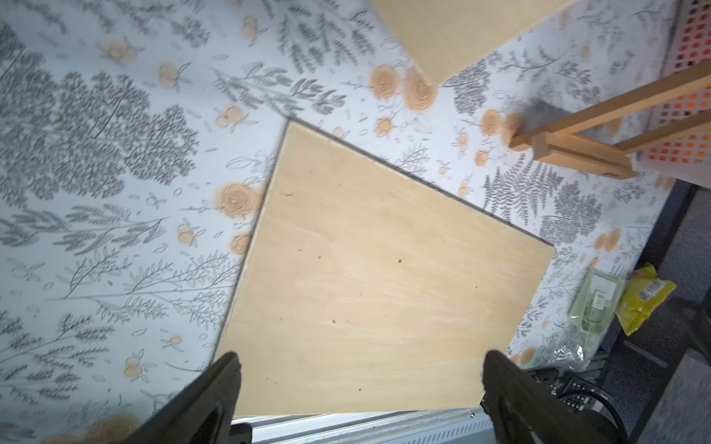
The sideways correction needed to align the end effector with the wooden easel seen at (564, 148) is 23.2 cm to the right.
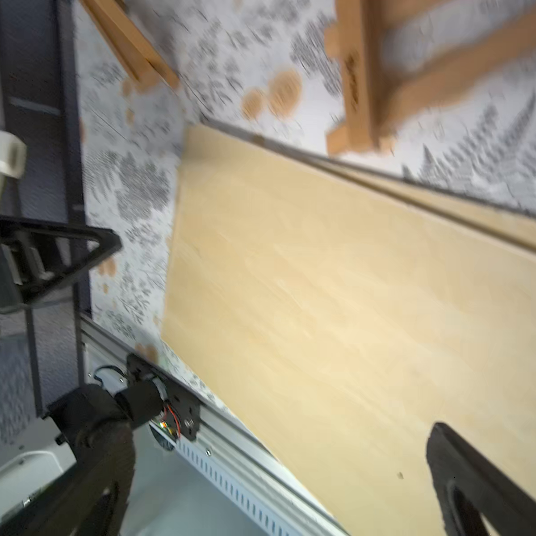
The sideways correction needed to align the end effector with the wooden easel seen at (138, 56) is 17.3 cm to the left.
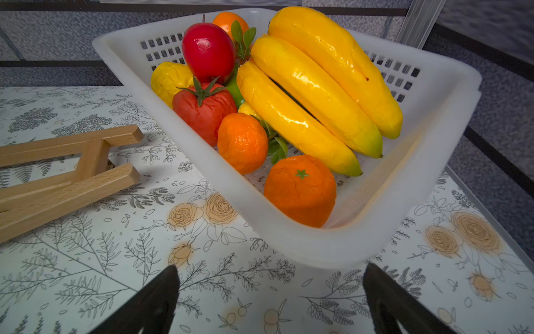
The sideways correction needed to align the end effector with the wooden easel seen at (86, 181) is 17.5 cm to the left.
